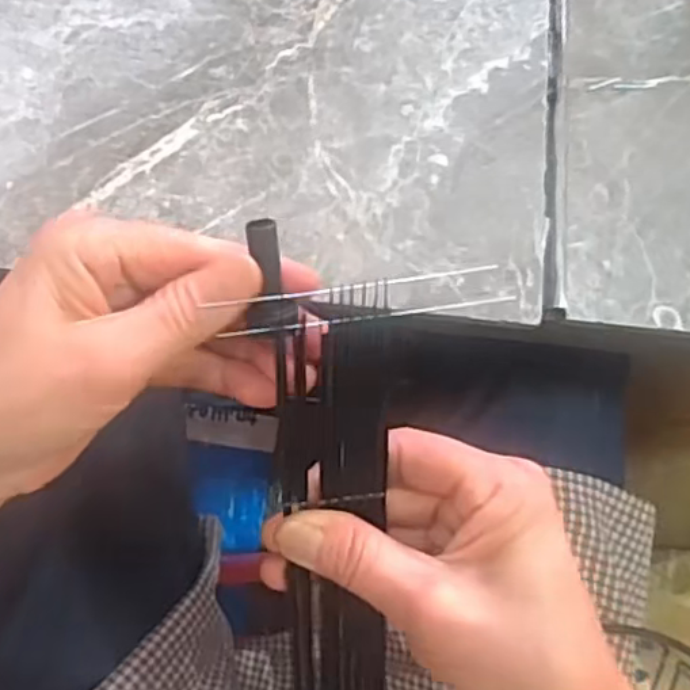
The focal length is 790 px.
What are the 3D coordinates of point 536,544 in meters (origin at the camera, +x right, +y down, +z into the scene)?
(0.059, 0.064, 0.267)

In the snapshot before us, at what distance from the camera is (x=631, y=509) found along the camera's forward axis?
490mm

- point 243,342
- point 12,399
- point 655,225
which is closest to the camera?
point 12,399

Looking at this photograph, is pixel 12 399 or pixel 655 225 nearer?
pixel 12 399

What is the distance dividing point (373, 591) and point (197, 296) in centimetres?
11.5

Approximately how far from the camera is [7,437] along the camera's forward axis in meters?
0.230

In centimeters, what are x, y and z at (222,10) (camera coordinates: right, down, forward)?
(-5.7, -15.3, 34.7)

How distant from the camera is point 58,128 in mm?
327

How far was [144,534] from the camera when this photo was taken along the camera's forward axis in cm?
47.5

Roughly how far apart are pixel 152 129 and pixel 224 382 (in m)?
0.127

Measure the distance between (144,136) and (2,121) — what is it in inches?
2.45

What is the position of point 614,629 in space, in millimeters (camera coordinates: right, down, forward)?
(149, 160, 479)

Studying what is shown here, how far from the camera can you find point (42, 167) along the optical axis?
0.323 m

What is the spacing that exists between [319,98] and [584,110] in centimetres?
12.0

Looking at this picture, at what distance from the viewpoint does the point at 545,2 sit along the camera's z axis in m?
0.369

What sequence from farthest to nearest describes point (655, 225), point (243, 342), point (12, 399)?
point (655, 225), point (243, 342), point (12, 399)

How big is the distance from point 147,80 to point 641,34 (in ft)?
0.744

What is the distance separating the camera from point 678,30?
0.374 meters

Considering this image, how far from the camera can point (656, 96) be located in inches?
14.44

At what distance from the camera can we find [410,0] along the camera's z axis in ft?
1.181

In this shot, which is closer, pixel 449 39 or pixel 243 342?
pixel 243 342

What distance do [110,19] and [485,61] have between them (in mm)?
171
